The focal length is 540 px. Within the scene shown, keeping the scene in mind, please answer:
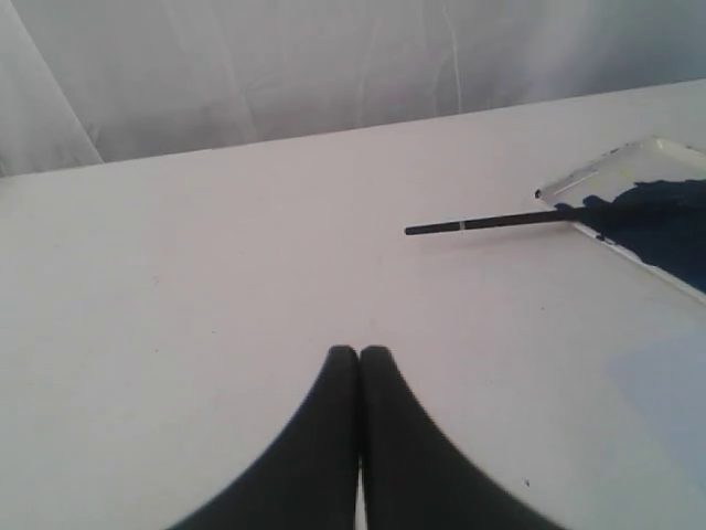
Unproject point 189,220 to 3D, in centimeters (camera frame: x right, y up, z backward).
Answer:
(-20.0, 2.5, -67.0)

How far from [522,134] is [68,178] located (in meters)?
0.65

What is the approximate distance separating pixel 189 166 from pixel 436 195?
37.5cm

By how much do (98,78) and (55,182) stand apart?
6.51 inches

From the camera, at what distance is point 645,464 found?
35.1cm

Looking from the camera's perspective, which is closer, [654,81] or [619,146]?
[619,146]

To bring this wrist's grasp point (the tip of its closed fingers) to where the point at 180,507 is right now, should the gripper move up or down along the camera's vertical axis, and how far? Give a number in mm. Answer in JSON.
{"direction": "down", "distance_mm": 151}

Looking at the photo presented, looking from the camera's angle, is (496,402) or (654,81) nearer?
(496,402)

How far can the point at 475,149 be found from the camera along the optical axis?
27.29 inches

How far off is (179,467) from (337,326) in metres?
0.17

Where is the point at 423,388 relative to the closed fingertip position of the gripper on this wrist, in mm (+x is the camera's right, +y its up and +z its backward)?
(54, -83, -303)

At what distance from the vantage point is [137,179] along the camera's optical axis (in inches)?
30.64

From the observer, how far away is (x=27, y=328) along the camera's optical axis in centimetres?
55.1

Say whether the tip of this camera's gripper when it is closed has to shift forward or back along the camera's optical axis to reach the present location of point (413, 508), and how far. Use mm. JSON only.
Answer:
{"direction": "back", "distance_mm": 57}

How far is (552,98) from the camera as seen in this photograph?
0.84 metres

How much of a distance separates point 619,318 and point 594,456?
5.16 inches

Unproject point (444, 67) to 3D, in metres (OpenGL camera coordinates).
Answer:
(0.136, 0.253, -0.800)

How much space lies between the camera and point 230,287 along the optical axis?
55.4 cm

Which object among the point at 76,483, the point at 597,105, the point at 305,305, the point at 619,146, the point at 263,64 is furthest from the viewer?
the point at 263,64

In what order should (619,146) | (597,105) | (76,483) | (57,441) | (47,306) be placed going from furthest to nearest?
(597,105) → (619,146) → (47,306) → (57,441) → (76,483)

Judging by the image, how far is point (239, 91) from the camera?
2.687ft

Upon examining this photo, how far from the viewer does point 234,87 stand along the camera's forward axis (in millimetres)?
815

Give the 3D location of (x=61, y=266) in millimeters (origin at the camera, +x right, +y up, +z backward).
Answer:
(-334, -30, -631)

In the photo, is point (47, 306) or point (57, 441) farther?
point (47, 306)

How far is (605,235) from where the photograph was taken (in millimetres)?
516

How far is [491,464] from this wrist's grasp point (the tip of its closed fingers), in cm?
28.9

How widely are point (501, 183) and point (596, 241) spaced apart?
0.455 ft
